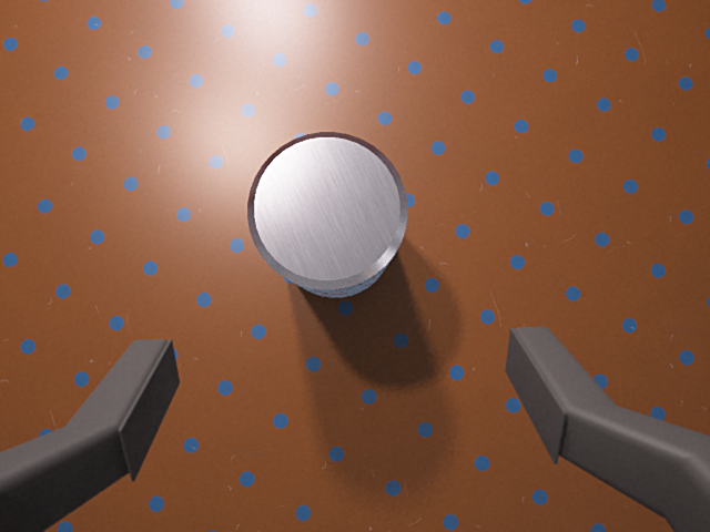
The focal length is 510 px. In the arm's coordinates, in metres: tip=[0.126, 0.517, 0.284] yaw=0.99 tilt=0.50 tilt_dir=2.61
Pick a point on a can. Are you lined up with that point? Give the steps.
Can: at (327, 213)
Going straight down, the gripper lands at: (350, 329)
Error right in the picture ≈ -0.009 m
Error up in the picture ≈ 0.055 m
Picture right, in the arm's axes = (cos(yaw), sin(yaw)) = (cos(0.99), sin(0.99)) = (0.549, 0.836)
Picture up, in the arm's axes = (-sin(yaw), cos(yaw)) = (-0.836, 0.549)
Move = error right × picture right + error up × picture up = -0.009 × (0.549, 0.836) + 0.055 × (-0.836, 0.549) = (-0.051, 0.023) m
Target = tip + move = (0.126, 0.517) + (-0.051, 0.023) = (0.075, 0.540) m
Distance to move = √((-0.051)² + 0.023²) = 0.056 m
Lined up (within 0.02 m)? 0.056 ≥ 0.02, so no
